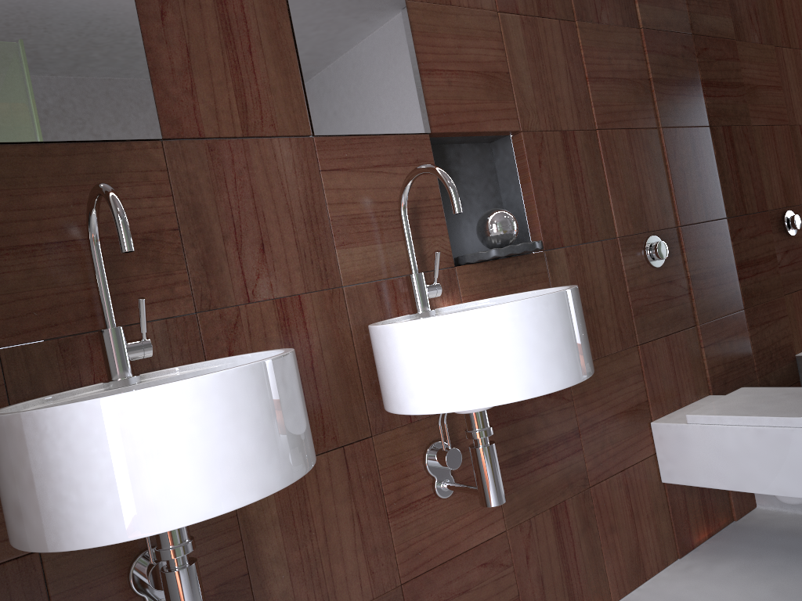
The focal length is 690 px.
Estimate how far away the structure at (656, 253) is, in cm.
208.6
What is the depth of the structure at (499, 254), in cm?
172.3
